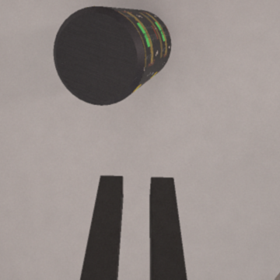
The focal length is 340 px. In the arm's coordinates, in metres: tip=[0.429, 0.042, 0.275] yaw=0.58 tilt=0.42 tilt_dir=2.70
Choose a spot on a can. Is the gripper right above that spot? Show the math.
Can: at (109, 52)
Where the gripper would land: (190, 86)
Error right in the image ≈ -0.044 m
Error up in the image ≈ 0.042 m
Image right, in the arm's axes = (cos(yaw), sin(yaw)) = (cos(0.58), sin(0.58)) = (0.836, 0.548)
Image up, in the arm's axes = (-sin(yaw), cos(yaw)) = (-0.548, 0.836)
Move = error right × image right + error up × image up = -0.044 × (0.836, 0.548) + 0.042 × (-0.548, 0.836) = (-0.060, 0.011) m
Goal = tip + move = (0.429, 0.042) + (-0.060, 0.011) = (0.369, 0.053) m
Distance to move = √((-0.060)² + 0.011²) = 0.061 m
Lined up (within 0.02 m)? 0.061 ≥ 0.02, so no
